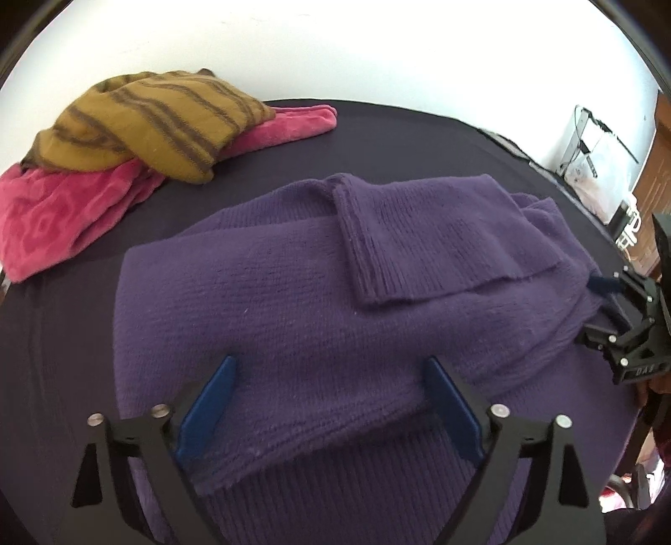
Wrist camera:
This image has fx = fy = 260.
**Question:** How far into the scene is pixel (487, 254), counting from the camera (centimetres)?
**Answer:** 14.0 centimetres

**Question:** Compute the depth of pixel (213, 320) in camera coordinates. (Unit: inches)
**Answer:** 4.6 inches

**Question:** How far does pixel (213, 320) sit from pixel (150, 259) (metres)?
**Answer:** 0.070 metres

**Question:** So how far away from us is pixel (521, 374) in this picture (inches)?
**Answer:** 4.4 inches

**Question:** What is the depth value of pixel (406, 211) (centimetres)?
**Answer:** 15.9 centimetres

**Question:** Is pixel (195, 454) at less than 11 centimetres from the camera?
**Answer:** yes

